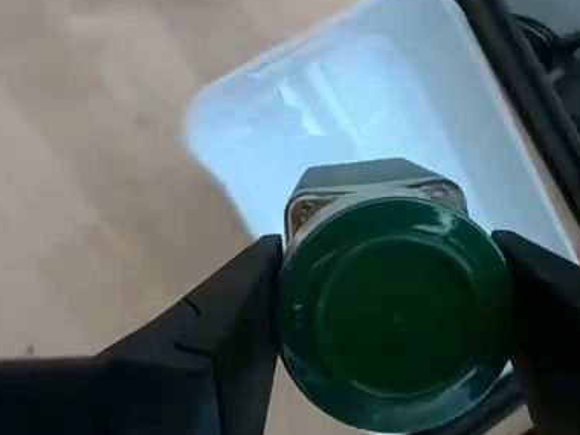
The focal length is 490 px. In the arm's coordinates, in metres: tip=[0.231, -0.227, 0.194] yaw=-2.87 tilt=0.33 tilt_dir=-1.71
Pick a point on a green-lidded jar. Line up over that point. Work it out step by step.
Green-lidded jar: at (394, 307)
Where the gripper would land: (383, 252)
Error right in the picture ≈ -0.004 m
Error up in the picture ≈ -0.004 m
Picture right, in the arm's axes = (cos(yaw), sin(yaw)) = (cos(-2.87), sin(-2.87)) = (-0.963, -0.268)
Picture up, in the arm's axes = (-sin(yaw), cos(yaw)) = (0.268, -0.963)
Move = error right × picture right + error up × picture up = -0.004 × (-0.963, -0.268) + (-0.004) × (0.268, -0.963) = (0.003, 0.005) m
Target = tip + move = (0.231, -0.227) + (0.003, 0.005) = (0.234, -0.222) m
Distance to move = √(0.003² + 0.005²) = 0.006 m
Lined up to begin with (within 0.02 m)? 0.006 < 0.02, so yes
